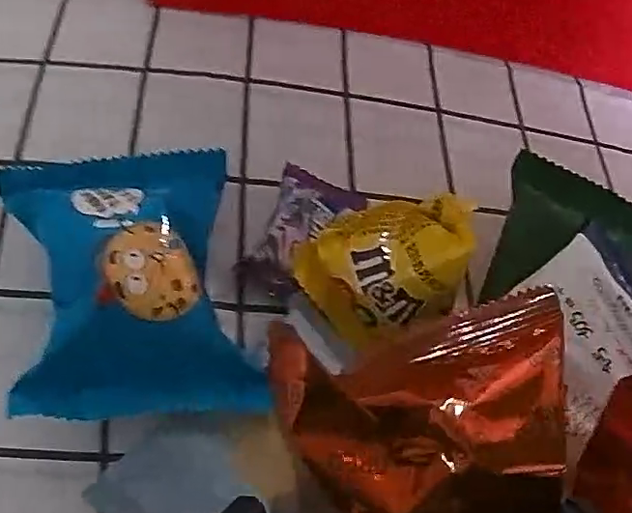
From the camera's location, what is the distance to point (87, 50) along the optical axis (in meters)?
0.254

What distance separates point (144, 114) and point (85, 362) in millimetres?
110

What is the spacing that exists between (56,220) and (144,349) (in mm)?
45

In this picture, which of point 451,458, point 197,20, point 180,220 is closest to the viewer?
point 451,458

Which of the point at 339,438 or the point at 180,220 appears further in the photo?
the point at 180,220

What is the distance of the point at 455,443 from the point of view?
13.1 centimetres

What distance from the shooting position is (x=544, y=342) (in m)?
0.148

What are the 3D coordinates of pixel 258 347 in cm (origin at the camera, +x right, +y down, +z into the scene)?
(-1.7, 2.6, 21.0)

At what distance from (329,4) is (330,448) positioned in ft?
0.656

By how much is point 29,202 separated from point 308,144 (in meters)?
0.103

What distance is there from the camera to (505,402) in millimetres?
138

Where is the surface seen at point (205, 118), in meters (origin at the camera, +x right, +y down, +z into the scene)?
(-0.039, -0.049, 0.250)

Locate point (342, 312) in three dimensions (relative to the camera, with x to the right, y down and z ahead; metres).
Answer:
(0.007, 0.015, 0.200)

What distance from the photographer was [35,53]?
247 millimetres

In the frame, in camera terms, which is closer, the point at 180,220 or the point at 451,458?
the point at 451,458

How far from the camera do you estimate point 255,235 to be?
230 millimetres

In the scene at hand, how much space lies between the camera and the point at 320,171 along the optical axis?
0.251 meters

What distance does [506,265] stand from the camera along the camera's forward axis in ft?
0.690

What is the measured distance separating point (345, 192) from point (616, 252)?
0.283 ft

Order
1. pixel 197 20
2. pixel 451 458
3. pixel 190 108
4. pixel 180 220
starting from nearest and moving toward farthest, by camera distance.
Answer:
pixel 451 458 → pixel 180 220 → pixel 190 108 → pixel 197 20

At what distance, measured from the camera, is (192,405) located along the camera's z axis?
17.2 cm

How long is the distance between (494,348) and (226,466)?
0.080 metres

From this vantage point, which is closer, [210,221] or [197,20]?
[210,221]
